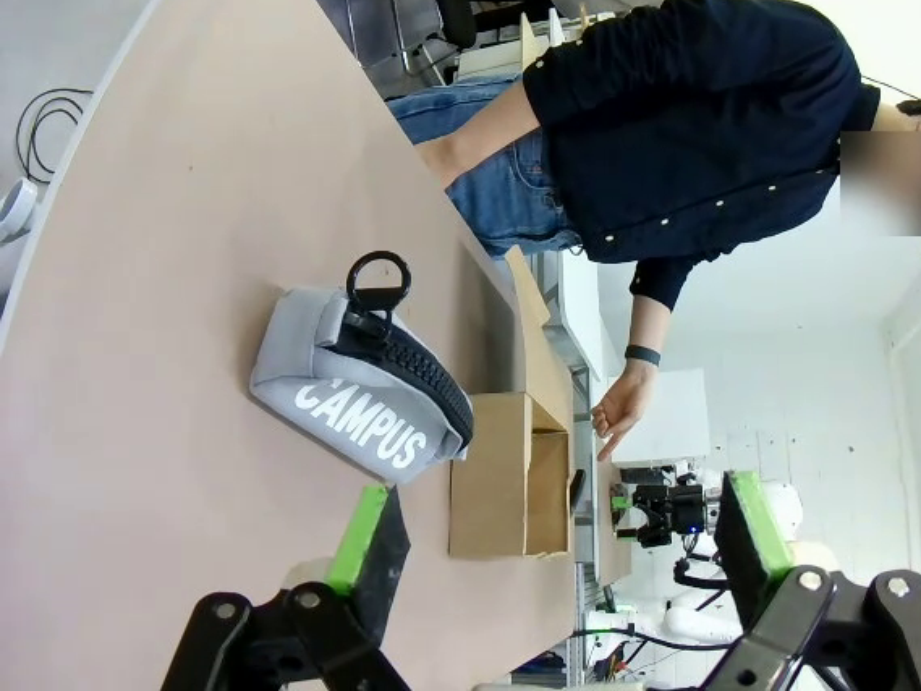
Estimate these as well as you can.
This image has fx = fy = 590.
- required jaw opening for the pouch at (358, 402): 0.108 m
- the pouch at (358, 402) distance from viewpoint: 0.403 m
